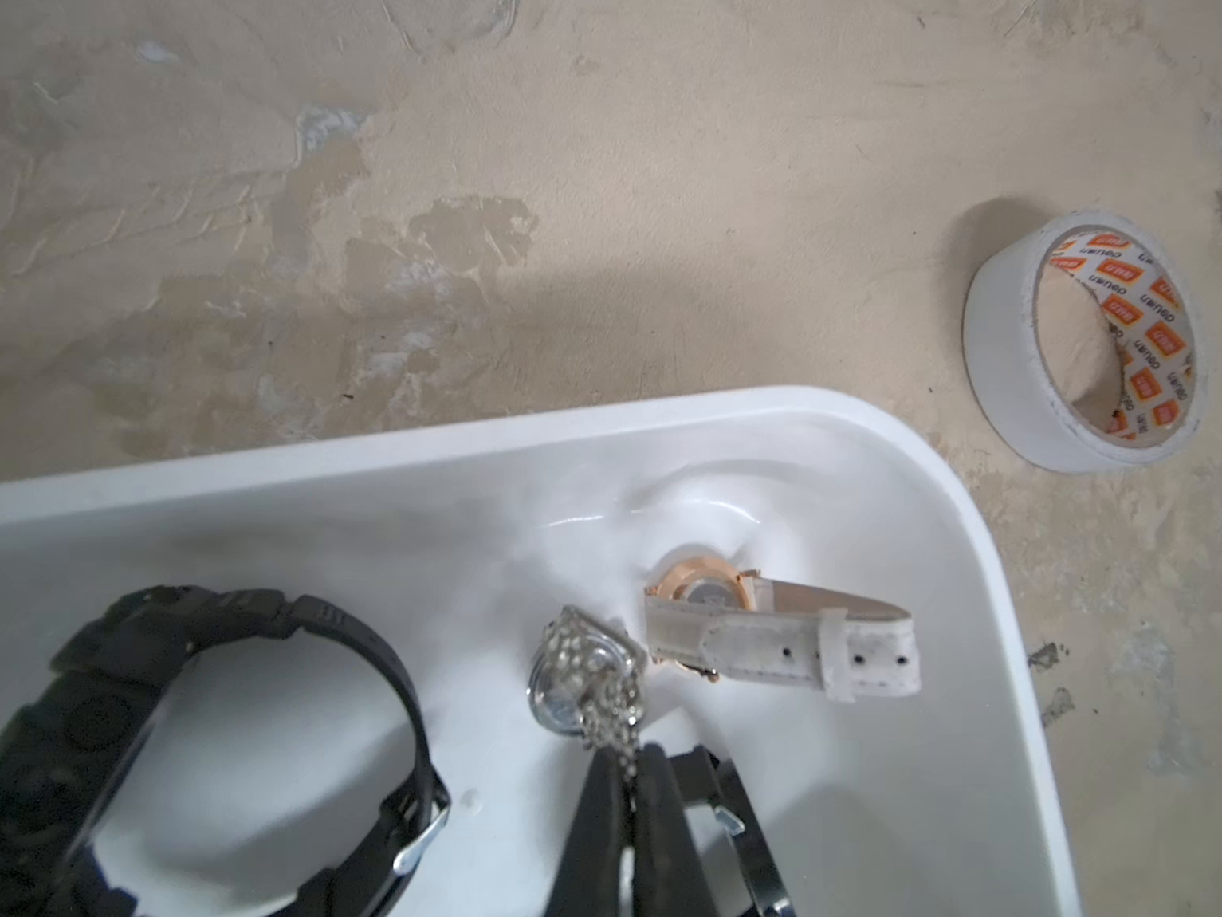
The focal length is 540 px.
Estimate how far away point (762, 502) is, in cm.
16.3
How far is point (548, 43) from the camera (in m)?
0.176
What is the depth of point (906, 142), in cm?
20.9
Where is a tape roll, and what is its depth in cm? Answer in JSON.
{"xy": [1094, 244], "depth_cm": 20.3}
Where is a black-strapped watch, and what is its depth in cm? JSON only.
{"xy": [15, 891], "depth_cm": 8.1}
